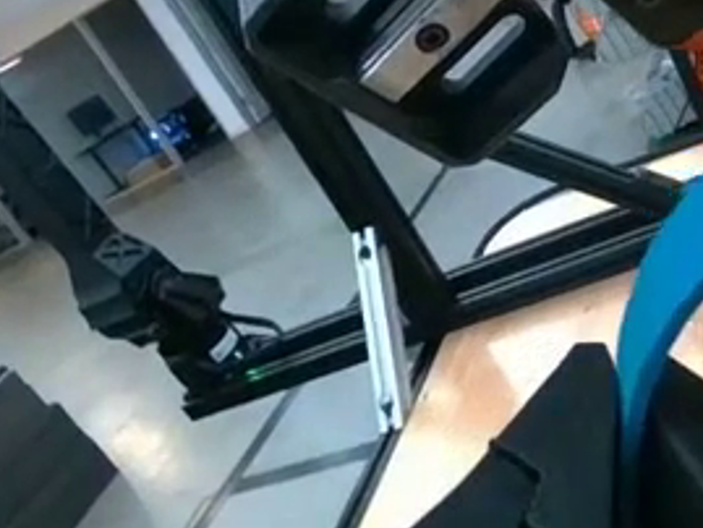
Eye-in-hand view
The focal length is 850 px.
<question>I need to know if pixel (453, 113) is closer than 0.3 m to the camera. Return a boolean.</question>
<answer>True</answer>
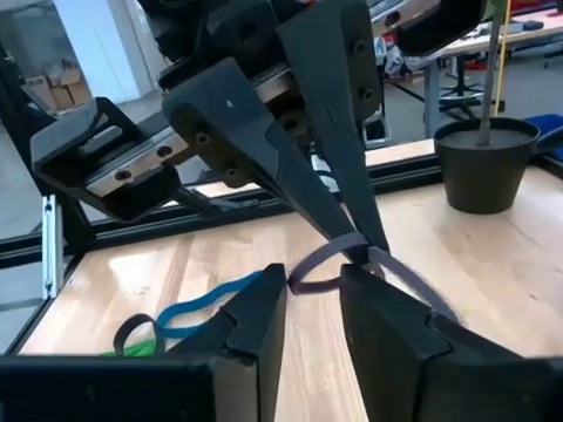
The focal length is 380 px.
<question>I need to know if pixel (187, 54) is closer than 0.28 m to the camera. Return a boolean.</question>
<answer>True</answer>
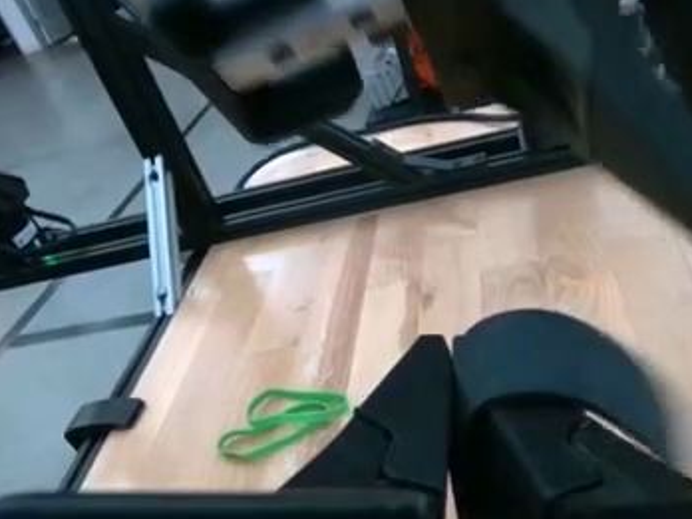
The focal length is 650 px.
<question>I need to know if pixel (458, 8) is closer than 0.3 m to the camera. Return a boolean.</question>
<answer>True</answer>
